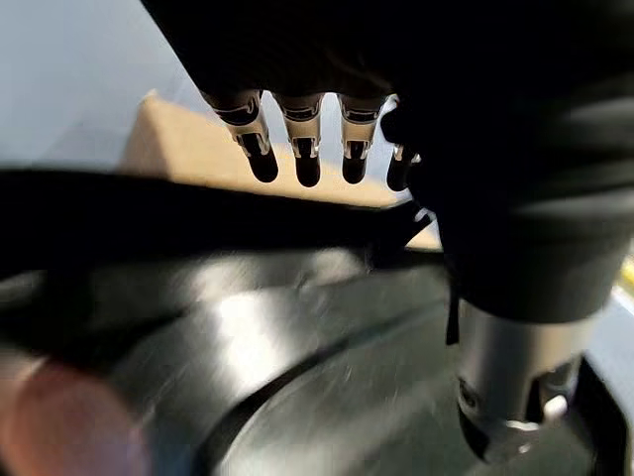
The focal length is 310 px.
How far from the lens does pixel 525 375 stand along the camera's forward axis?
68mm

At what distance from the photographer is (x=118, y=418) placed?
0.414 ft

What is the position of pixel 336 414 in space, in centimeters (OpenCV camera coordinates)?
(0.7, 8.5, 16.8)

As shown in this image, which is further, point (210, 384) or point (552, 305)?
point (210, 384)

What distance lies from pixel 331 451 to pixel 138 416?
0.302ft

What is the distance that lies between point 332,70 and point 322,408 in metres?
0.155

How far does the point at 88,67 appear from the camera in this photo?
8.47 inches

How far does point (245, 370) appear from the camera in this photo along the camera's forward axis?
6.12 inches

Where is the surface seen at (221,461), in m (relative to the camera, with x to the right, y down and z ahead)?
(-0.044, 0.089, 0.135)

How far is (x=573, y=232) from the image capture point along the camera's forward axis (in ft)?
0.167

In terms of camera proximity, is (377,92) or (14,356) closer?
(377,92)

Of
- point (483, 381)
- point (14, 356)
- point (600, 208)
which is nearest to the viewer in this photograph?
point (600, 208)

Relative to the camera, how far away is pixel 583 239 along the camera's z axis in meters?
0.051

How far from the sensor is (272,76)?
0.077 metres

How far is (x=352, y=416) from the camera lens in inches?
6.76

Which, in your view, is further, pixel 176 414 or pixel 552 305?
pixel 176 414

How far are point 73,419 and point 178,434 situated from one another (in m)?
0.039

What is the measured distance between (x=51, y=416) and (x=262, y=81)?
0.470 feet

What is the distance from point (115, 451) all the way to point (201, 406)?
34 mm

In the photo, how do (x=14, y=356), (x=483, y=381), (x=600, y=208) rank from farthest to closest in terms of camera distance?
(x=14, y=356), (x=483, y=381), (x=600, y=208)

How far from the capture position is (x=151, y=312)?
0.149 metres

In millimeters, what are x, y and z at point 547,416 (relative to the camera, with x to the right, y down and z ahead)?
(52, 37, 72)
